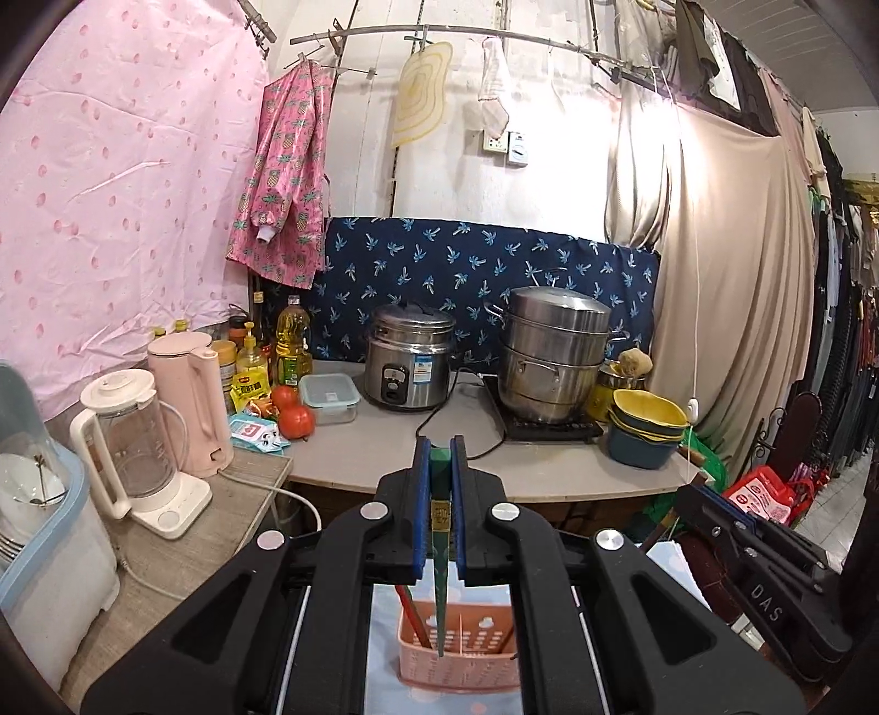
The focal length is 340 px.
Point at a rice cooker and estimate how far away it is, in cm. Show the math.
Location: (410, 344)
Edge pixels: (405, 409), (414, 303)
Size in pixels = sqrt((414 - 405)^2 + (409 - 303)^2) = 106 px
Real size ≈ 29.5 cm
Depth = focal length * real size / size in pixels = 340 * 29.5 / 106 = 94.6 cm
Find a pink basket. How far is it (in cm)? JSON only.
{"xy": [471, 636], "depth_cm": 30.2}
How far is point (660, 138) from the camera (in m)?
0.85
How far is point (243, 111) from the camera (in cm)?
69.7
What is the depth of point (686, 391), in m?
1.03
